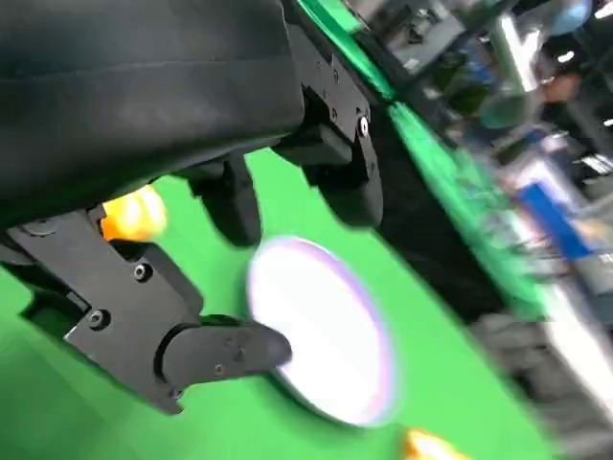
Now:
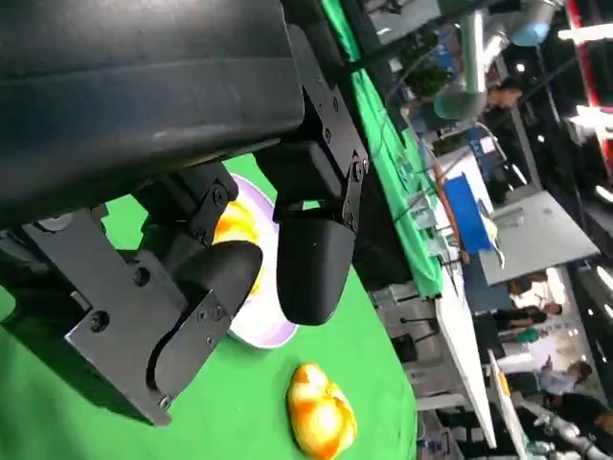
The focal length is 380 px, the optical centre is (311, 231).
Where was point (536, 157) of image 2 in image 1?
[609, 144]
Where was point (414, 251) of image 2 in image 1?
[500, 274]
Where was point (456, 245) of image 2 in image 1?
[547, 257]
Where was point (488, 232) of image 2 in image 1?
[581, 234]
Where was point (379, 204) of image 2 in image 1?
[448, 232]
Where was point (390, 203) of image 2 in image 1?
[459, 228]
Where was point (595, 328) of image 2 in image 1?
out of view
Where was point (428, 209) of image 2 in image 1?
[504, 225]
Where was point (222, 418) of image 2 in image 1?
out of view
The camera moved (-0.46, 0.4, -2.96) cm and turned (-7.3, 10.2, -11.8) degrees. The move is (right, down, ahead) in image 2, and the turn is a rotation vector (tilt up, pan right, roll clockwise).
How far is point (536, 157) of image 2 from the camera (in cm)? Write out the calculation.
In image 1: (609, 144)
Lens distortion: small
Corrected for the turn = (609, 144) rotated by (7.3, -10.2, 11.8) degrees = (533, 156)
Parallax in x = 533 - 536 = -3 px, too small to triangulate
Depth by eye: about 423.4 cm
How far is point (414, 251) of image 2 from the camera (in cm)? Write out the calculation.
In image 1: (500, 274)
Lens distortion: small
Corrected for the turn = (500, 274) rotated by (7.3, -10.2, 11.8) degrees = (414, 253)
Parallax in y = 253 - 251 = 2 px, too small to triangulate
Depth by eye: about 108.3 cm
